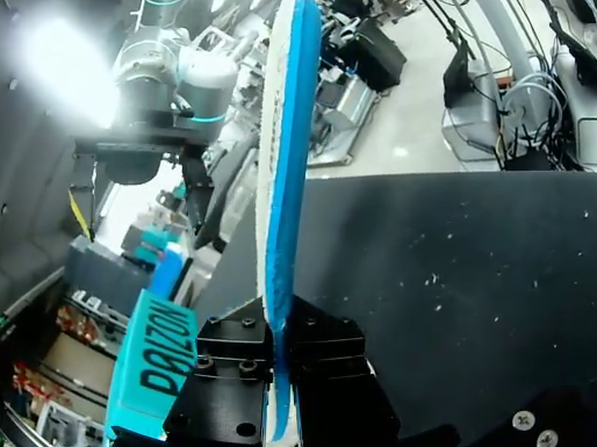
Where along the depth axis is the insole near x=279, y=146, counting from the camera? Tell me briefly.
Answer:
The depth is 0.064 m.
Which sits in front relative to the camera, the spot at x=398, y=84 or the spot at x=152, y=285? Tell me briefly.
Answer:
Going with the spot at x=152, y=285.
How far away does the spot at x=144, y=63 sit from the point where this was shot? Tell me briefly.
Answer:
Approximately 0.197 m.
